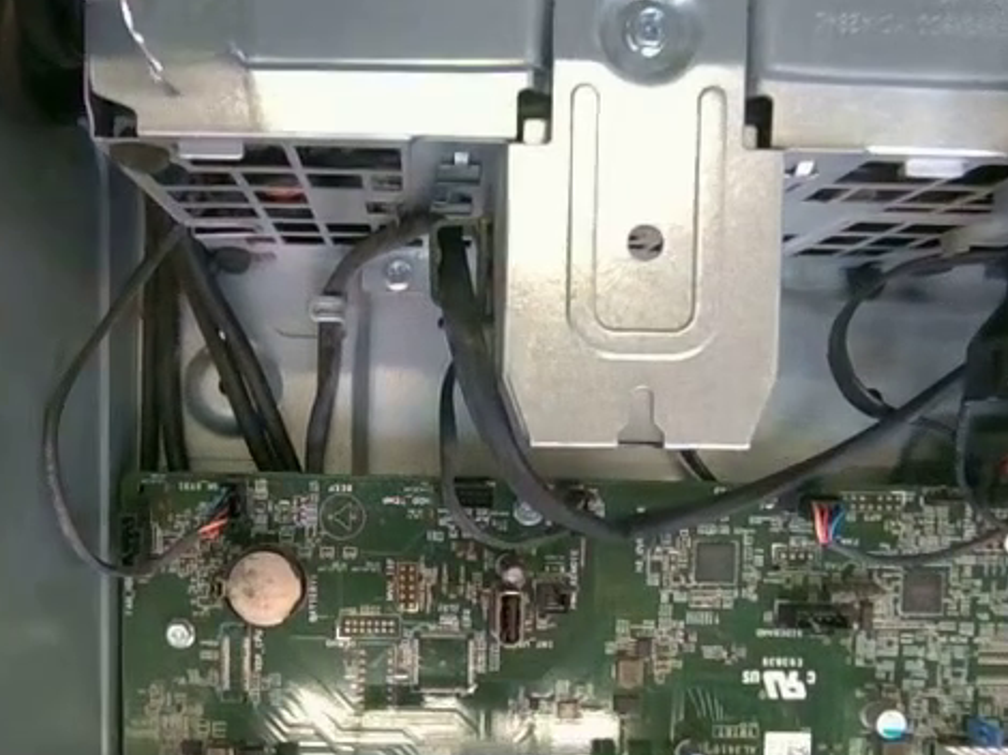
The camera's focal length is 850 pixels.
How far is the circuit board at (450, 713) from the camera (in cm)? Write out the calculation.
Physical size ≈ 23.1 cm
Edges: (124, 690), (932, 747)
Apparent size = √((932 − 124)² + (747 − 690)²) = 810 px
Depth = focal length × physical size / apparent size = 850 × 23.1 / 810 = 24.2 cm
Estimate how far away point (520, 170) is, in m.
0.149
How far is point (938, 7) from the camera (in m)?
0.148
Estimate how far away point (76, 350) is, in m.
0.208
